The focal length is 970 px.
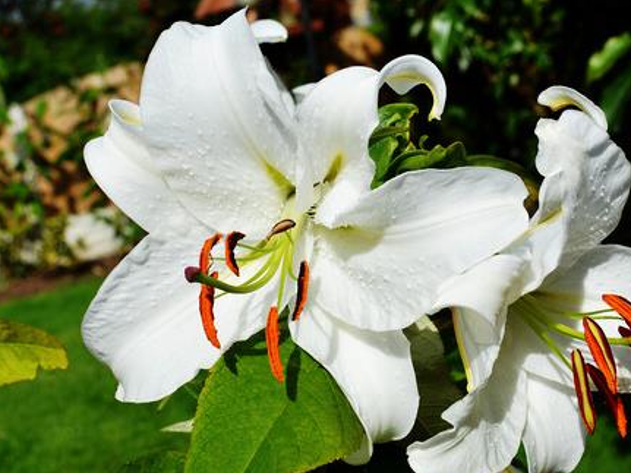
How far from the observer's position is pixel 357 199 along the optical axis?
0.27 metres

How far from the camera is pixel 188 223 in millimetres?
314

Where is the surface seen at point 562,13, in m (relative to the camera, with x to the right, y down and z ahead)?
(0.33, -0.30, 1.28)

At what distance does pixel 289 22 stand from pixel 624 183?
74.1 inches

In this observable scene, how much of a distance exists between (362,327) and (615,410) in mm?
79

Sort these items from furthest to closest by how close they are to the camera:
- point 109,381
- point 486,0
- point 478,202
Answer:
point 109,381 → point 486,0 → point 478,202

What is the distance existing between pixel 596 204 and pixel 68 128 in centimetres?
238

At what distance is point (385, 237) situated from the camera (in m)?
0.28

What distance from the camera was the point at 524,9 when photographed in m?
1.57

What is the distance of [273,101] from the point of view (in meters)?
0.29

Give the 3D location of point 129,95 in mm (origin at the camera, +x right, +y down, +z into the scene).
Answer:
(-453, -343, 2402)

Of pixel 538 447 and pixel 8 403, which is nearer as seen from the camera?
pixel 538 447

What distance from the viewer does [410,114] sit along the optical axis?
30cm

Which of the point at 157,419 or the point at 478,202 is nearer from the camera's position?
the point at 478,202

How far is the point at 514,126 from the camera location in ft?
5.02

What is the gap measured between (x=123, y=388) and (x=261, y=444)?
0.05 m

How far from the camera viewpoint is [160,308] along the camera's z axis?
0.30 m

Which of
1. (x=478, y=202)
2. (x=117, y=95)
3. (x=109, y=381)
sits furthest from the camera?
(x=117, y=95)

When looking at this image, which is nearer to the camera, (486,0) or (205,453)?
(205,453)

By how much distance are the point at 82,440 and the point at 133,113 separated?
1.14 metres

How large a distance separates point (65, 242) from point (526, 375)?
2193mm

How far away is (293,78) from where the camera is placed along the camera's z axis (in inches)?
70.2

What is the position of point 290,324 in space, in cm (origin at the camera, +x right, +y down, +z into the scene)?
(-1, 3, 28)
